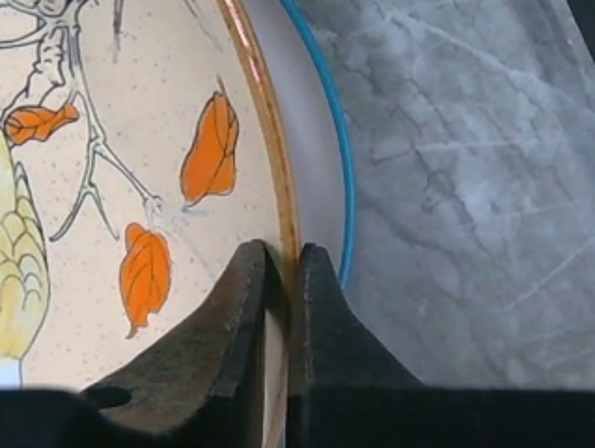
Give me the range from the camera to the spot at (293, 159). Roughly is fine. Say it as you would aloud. Fifteen centimetres.
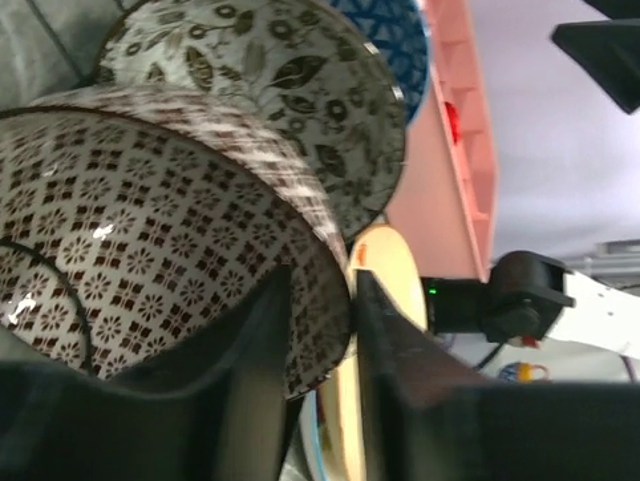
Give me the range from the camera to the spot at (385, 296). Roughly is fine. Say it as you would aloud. Twelve centimetres.
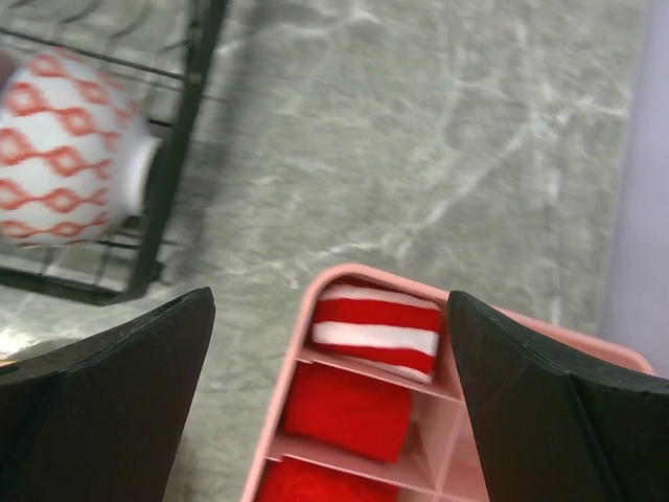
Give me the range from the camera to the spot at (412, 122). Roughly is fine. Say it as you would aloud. Thirty-four centimetres.
